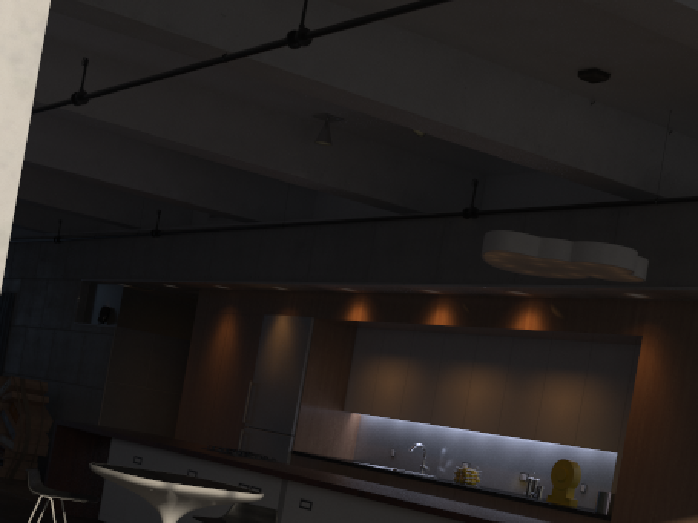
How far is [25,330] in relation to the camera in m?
19.2

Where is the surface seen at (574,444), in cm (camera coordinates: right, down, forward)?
(191, 155, 1158)

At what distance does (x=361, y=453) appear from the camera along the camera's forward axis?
14.3 metres

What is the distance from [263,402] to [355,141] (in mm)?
3453

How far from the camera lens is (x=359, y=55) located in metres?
8.85

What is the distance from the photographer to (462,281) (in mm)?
11601

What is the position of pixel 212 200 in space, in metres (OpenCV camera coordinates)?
(-1.49, -0.66, 14.86)

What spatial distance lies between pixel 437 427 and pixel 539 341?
1.73 meters

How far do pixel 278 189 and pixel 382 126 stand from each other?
3.63 m

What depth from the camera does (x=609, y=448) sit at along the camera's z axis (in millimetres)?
11256

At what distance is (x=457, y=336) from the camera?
13.1 meters

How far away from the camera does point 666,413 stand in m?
10.2

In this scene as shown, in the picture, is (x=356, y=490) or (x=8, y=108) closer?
(x=8, y=108)

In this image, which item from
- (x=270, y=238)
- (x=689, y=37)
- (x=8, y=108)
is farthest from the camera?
(x=270, y=238)

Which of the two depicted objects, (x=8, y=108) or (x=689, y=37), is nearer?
(x=8, y=108)

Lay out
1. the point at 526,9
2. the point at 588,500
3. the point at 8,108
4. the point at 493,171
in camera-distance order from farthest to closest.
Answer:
the point at 493,171 > the point at 588,500 > the point at 526,9 > the point at 8,108

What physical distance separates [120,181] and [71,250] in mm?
4444

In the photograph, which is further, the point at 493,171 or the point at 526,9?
the point at 493,171

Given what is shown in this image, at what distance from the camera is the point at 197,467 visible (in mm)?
11320

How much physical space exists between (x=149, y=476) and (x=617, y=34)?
155 inches

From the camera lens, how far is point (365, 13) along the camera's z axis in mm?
8841

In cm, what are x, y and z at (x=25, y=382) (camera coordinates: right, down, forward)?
(-420, 156, 1734)

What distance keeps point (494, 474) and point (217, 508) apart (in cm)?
296
